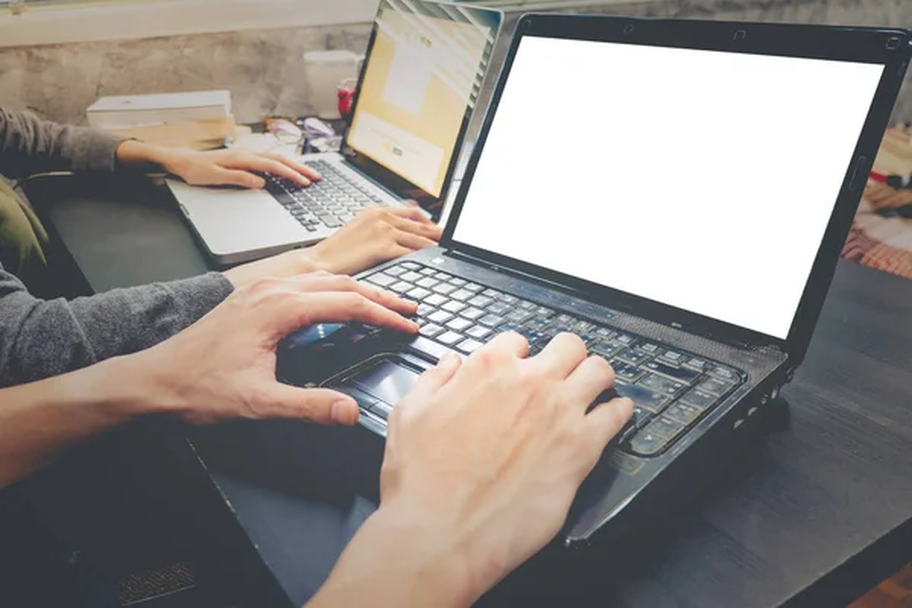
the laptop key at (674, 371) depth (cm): 58.7
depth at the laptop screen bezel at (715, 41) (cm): 66.7
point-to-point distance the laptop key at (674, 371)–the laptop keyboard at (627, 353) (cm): 3.6
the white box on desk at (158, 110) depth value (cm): 114.2
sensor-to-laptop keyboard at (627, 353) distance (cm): 61.0
